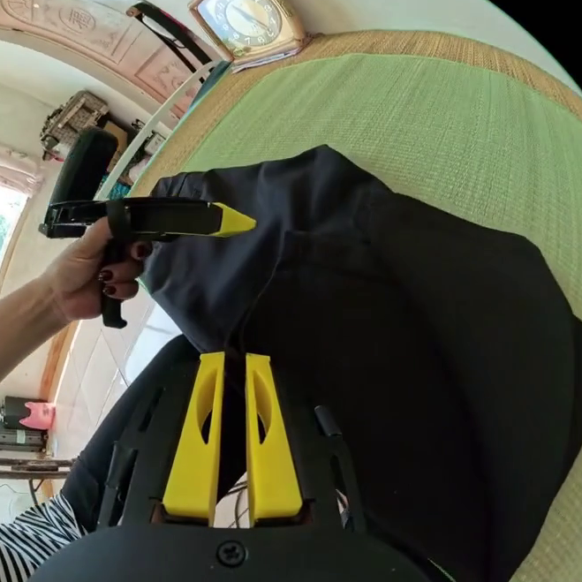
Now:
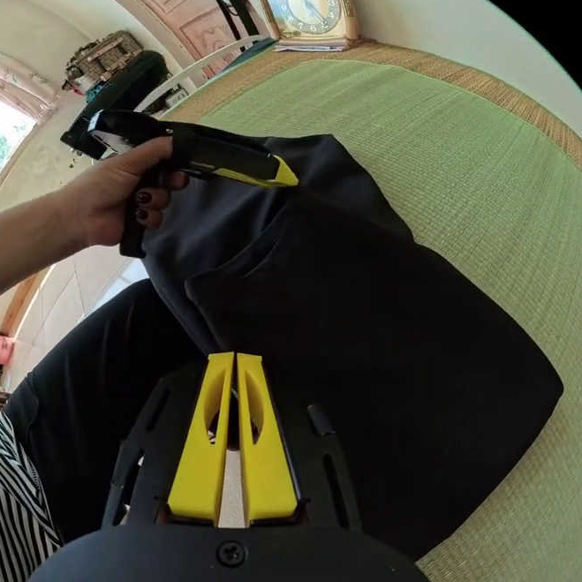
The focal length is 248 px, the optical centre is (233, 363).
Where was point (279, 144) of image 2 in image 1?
[277, 168]
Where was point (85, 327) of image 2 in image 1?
[128, 394]
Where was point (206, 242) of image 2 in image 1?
[232, 286]
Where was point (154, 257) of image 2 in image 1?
[182, 311]
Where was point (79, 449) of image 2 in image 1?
hidden
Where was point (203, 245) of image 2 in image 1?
[231, 290]
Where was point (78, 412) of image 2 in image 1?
hidden
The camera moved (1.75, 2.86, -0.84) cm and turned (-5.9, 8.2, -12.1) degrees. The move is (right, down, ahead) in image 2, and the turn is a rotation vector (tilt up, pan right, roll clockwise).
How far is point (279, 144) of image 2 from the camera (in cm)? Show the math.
Match in image 1: (277, 168)
Lens distortion: too large to triangulate
Estimated depth ≈ 30.4 cm
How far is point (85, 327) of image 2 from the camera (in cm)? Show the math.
Match in image 1: (128, 394)
Lens distortion: too large to triangulate
Estimated depth ≈ 34.6 cm
